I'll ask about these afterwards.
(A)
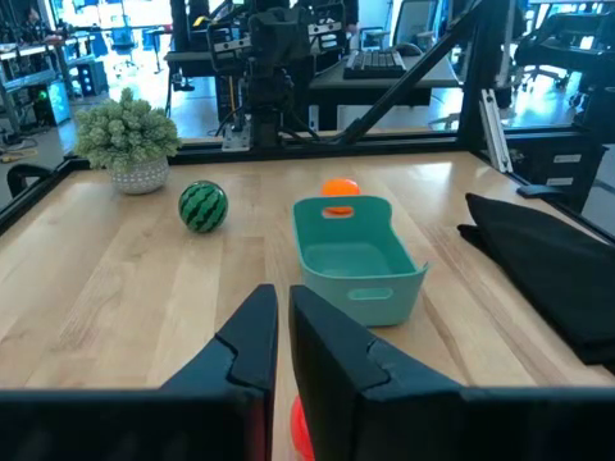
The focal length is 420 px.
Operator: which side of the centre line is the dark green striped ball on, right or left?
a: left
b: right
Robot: a
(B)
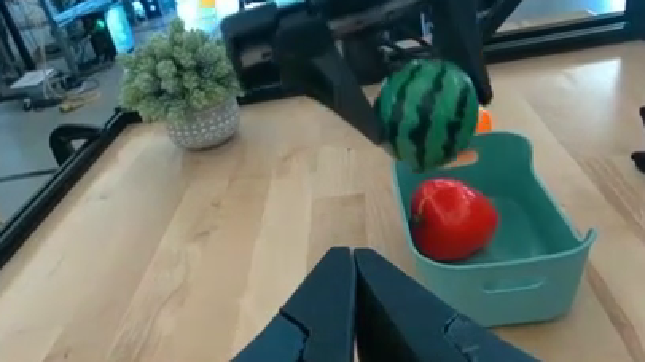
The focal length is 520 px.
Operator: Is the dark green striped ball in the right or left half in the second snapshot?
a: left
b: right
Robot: b
